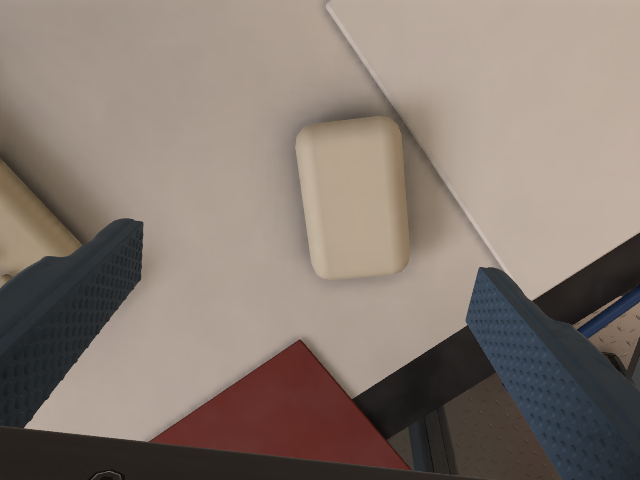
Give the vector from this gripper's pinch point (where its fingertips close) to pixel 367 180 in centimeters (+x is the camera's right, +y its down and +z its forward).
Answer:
(3.4, -5.1, 13.7)

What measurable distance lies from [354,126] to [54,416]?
0.33 meters

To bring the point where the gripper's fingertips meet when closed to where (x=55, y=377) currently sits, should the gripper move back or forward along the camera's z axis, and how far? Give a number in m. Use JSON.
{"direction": "back", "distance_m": 0.073}

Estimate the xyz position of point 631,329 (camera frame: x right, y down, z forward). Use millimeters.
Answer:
(606, 174, 1041)

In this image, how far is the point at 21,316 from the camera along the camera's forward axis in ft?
0.40

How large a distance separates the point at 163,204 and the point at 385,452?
0.27 m

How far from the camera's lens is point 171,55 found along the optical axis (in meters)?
0.35

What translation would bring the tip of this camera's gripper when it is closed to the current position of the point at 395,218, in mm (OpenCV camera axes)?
(54, -27, 146)

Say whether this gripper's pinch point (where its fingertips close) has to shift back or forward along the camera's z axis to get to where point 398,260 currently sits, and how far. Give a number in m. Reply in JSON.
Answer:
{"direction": "forward", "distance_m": 0.155}

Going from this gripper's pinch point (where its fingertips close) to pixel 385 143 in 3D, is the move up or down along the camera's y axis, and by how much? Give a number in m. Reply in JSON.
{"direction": "up", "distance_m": 0.074}

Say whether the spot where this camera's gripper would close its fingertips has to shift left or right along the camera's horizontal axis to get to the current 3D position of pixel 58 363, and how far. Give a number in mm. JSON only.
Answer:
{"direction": "left", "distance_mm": 63}

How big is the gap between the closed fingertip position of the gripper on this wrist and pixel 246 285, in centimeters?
20.0

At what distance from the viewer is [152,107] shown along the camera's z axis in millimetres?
358

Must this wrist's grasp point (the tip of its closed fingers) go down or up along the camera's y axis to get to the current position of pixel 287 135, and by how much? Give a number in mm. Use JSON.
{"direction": "up", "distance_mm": 84}

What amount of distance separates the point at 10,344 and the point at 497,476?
1.22m

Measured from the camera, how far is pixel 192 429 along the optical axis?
0.43m

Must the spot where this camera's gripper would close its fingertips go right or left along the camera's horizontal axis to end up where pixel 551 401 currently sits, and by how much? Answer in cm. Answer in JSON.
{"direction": "right", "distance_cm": 6.5}

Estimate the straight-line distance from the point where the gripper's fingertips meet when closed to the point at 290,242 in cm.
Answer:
18.4

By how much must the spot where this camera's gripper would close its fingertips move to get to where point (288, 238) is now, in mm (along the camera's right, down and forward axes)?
(-19, -14, 182)

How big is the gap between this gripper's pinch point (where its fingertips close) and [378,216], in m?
0.15
